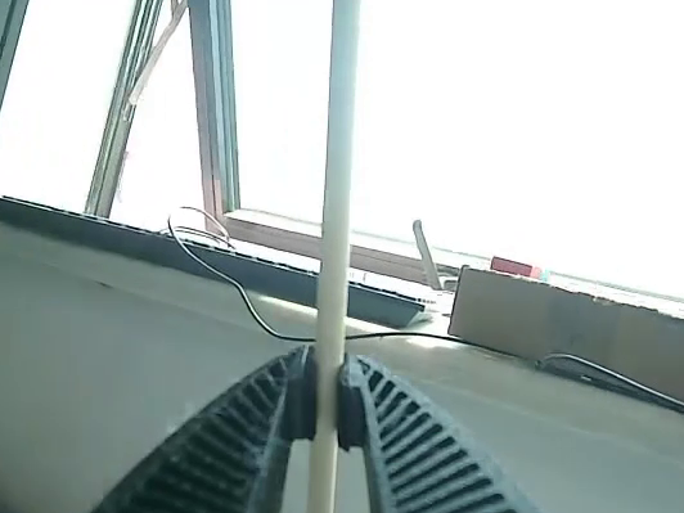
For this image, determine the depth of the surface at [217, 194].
approx. 0.948 meters
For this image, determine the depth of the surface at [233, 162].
approx. 0.948 meters
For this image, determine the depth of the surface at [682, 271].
approx. 0.692 meters
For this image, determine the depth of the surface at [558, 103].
approx. 0.710 meters
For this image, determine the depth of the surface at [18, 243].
approx. 0.555 meters
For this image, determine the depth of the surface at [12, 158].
approx. 0.640 meters
